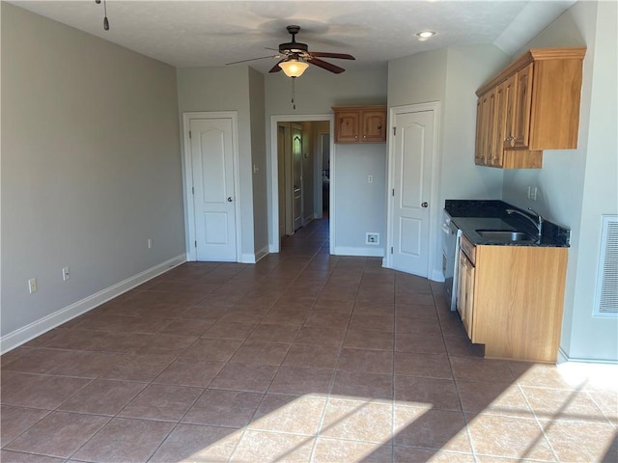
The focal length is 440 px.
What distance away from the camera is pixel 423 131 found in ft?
17.6

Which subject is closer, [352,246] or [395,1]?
[395,1]

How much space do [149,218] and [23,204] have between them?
1.89 meters

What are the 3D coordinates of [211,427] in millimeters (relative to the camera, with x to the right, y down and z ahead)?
(-545, 1103, 2486)

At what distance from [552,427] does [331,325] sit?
75.8 inches

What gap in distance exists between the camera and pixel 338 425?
98.3 inches

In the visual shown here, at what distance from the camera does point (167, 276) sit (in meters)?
5.65

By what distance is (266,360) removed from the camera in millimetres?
3309

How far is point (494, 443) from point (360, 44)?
4.06 meters

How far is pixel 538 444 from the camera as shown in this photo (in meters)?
2.33

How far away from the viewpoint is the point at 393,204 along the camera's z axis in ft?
19.3

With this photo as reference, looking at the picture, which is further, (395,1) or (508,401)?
(395,1)

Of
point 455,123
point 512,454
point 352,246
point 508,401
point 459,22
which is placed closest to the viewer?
point 512,454

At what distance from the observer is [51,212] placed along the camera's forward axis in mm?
3898

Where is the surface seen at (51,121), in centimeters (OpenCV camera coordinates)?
(-225, -97, 387)

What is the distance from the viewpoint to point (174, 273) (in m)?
5.79

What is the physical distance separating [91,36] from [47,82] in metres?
0.82

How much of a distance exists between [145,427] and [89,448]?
0.94ft

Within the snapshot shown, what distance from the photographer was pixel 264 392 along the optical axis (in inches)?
113

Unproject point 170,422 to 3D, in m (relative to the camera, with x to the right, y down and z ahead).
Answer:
(-0.79, 1.09, 2.53)

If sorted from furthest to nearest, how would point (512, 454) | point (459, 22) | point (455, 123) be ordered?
point (455, 123)
point (459, 22)
point (512, 454)

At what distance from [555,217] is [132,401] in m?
3.26

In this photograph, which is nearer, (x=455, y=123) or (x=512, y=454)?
(x=512, y=454)
